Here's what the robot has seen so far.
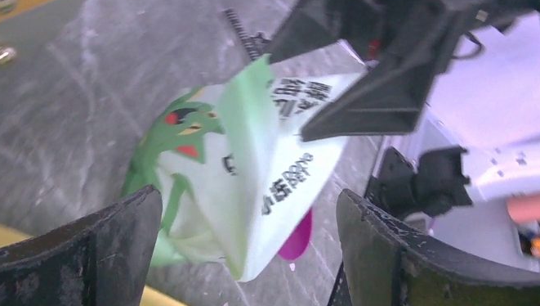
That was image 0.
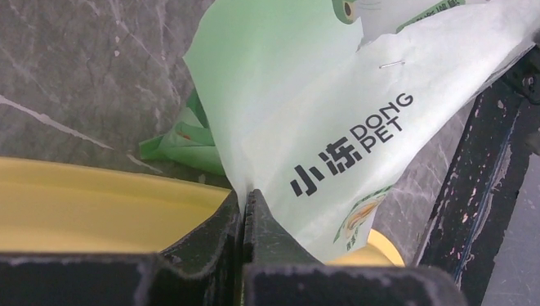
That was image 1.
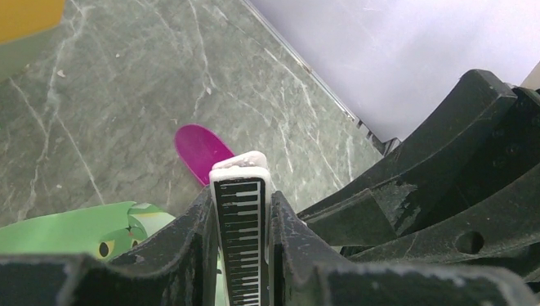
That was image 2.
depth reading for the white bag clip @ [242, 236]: 0.13 m
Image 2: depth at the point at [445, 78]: 0.61 m
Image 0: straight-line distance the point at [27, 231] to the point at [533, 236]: 0.99 m
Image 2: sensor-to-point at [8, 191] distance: 0.35 m
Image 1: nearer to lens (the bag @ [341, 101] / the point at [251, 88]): the point at [251, 88]
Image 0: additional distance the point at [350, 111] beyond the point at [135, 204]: 0.12 m
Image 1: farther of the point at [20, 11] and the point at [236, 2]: the point at [20, 11]
